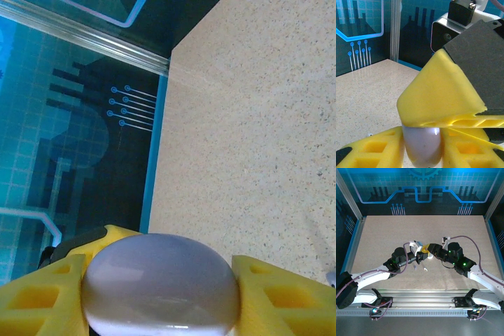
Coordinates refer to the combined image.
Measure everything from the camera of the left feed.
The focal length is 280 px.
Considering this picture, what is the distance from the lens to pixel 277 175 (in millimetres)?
372

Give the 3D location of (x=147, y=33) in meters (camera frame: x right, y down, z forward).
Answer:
(-0.057, -0.372, 0.756)

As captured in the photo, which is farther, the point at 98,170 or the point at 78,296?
the point at 98,170

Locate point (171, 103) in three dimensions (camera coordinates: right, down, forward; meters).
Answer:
(0.008, -0.173, 0.735)

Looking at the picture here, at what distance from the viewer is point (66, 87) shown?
737mm

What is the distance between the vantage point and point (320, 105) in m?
0.338

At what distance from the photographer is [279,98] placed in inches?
15.68

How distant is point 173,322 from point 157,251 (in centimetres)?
1.8

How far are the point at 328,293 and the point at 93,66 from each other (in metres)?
0.823

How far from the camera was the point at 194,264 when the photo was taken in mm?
75

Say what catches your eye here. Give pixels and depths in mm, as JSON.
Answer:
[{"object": "charging case", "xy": [160, 287], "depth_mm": 70}]

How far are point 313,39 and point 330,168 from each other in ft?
0.589

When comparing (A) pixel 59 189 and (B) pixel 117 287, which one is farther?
(A) pixel 59 189

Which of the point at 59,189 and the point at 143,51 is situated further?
the point at 143,51

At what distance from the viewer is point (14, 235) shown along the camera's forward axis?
633mm

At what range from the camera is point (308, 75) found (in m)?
0.360

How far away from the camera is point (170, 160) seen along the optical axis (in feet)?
2.192

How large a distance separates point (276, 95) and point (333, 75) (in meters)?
0.083
